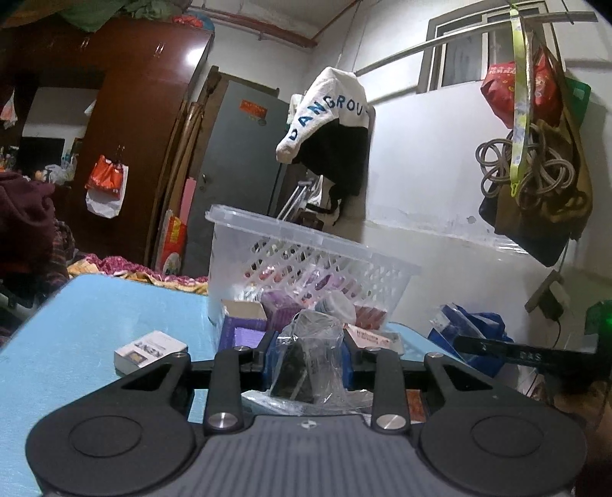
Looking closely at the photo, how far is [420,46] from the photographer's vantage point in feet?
2.945

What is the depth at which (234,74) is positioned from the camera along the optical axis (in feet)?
7.798

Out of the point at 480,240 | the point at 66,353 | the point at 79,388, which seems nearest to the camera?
the point at 79,388

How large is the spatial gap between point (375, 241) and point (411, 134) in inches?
20.96

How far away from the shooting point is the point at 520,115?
42.5 cm

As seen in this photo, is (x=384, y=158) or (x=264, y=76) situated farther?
(x=264, y=76)

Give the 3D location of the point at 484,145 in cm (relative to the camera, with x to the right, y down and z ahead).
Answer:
(46.7, -33.0, 58.4)

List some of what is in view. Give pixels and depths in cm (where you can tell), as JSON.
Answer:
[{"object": "light blue table", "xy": [96, 317], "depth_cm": 22.5}, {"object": "wall", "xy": [398, 146], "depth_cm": 120.2}, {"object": "clear plastic bag", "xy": [310, 344]}, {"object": "white slotted basket", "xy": [306, 249], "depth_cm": 29.7}, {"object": "small white box", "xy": [149, 350], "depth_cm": 19.2}]

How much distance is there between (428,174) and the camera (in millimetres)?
1024

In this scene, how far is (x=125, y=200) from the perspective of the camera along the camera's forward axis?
6.202 ft

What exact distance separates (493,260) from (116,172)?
94.24 inches

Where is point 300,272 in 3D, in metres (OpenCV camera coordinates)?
(-0.006, 0.001, 0.308)

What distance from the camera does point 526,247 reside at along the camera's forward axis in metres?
0.519

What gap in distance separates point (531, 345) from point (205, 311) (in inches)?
31.11

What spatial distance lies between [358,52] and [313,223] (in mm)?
1402

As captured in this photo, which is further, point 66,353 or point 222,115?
point 222,115

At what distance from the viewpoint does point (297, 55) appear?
8.353 feet

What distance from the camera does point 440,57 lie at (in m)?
1.050
